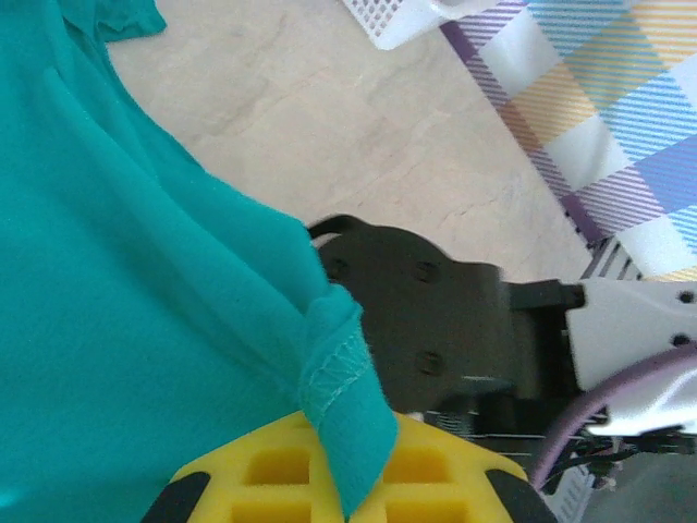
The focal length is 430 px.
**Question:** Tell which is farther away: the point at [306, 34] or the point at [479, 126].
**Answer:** point at [479, 126]

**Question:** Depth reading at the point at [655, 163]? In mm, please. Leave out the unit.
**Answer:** 574

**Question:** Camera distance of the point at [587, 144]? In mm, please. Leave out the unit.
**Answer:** 616

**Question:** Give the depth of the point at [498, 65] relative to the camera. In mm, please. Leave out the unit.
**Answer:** 640

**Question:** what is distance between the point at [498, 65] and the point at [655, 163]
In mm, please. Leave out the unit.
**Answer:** 258

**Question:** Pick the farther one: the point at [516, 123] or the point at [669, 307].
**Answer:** point at [516, 123]

